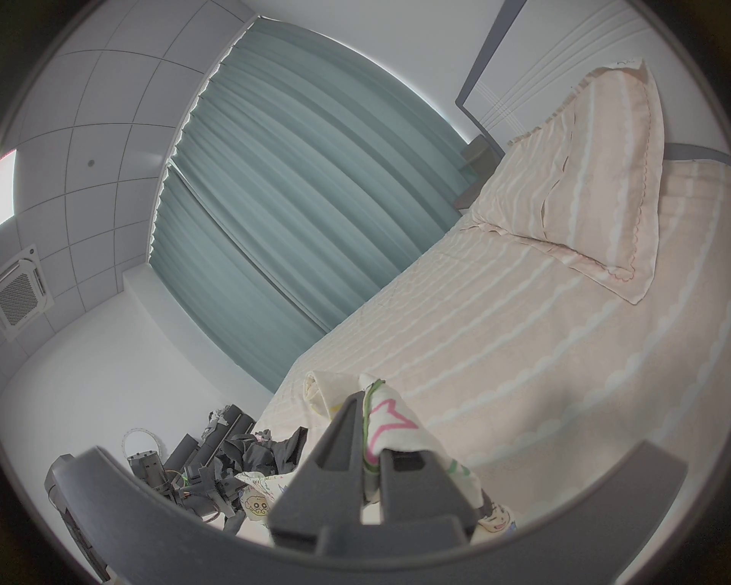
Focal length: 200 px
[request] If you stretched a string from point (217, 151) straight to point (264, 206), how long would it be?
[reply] 0.75 m.
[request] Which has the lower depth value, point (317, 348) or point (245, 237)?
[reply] Point (317, 348).
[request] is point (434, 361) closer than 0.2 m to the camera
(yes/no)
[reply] No.
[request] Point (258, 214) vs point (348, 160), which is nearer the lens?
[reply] Point (348, 160).
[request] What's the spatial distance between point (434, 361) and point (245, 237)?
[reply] 1.74 m.
